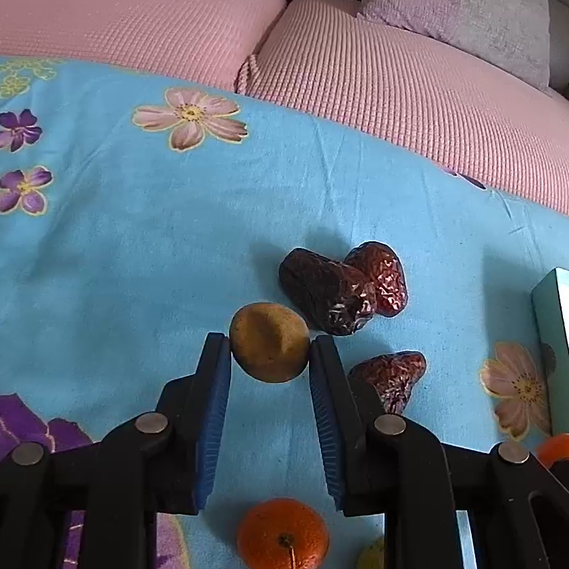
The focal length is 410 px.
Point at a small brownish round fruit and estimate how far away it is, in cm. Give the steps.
Pixel: (267, 334)
Edge pixels: (269, 303), (269, 382)
Apparent size = 382 - 303 = 79 px
True size ≈ 2.4 cm
Depth = focal length * true size / apparent size = 410 * 2.4 / 79 = 12.5 cm
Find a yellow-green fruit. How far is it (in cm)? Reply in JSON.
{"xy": [371, 561], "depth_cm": 12.2}
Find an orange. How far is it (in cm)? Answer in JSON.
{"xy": [282, 537], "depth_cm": 12.1}
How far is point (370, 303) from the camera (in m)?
0.20
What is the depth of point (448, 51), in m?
0.58
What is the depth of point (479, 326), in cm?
24.2
